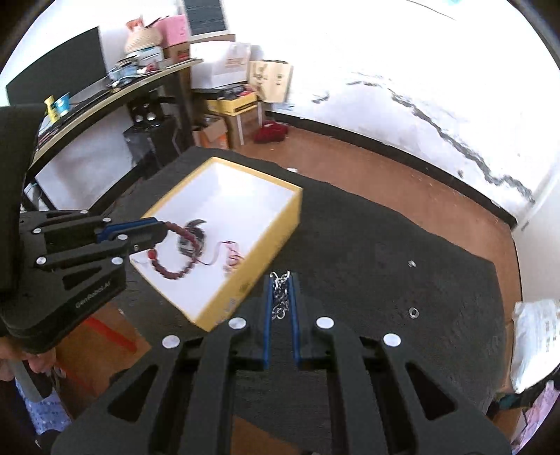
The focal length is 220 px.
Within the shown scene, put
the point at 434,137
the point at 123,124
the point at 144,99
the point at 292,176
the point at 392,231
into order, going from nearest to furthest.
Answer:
1. the point at 392,231
2. the point at 292,176
3. the point at 144,99
4. the point at 123,124
5. the point at 434,137

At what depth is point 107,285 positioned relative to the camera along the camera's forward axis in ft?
0.268

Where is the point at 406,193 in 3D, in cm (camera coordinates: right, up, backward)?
(82.9, 24.0, -122.9)

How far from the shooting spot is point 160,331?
1.094 ft

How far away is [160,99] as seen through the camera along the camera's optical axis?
90.1 centimetres

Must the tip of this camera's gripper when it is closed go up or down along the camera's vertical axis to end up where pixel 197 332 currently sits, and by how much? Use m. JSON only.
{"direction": "down", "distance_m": 0.151}

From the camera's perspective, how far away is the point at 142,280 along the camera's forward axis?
398 mm

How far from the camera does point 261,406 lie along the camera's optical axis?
26.3 cm

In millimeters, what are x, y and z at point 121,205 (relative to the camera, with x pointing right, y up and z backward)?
(-504, 75, -542)

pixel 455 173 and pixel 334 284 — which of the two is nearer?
pixel 334 284

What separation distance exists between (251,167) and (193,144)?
2.204 ft

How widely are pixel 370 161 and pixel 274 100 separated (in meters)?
0.857

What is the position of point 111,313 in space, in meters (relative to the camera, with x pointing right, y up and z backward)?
(-0.839, -0.414, -0.756)

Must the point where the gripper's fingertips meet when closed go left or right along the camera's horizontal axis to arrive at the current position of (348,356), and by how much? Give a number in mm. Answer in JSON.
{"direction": "right", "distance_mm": 21}

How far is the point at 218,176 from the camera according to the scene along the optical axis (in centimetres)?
52.4

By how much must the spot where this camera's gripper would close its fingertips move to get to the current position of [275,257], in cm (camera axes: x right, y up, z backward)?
(-1.1, -2.2, -31.0)

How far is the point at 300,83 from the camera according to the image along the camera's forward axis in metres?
1.375

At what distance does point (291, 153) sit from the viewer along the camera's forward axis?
4.820 ft

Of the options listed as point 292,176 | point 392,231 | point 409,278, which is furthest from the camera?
point 292,176

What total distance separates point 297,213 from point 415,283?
0.306 meters

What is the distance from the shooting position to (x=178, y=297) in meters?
0.380

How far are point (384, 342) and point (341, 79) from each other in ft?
5.354

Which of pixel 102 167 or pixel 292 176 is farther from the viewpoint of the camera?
pixel 102 167

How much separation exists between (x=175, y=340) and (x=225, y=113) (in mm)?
1499

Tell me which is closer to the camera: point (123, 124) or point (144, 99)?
point (144, 99)

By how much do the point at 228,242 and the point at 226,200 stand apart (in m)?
0.133

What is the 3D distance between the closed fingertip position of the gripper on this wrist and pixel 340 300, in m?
0.293
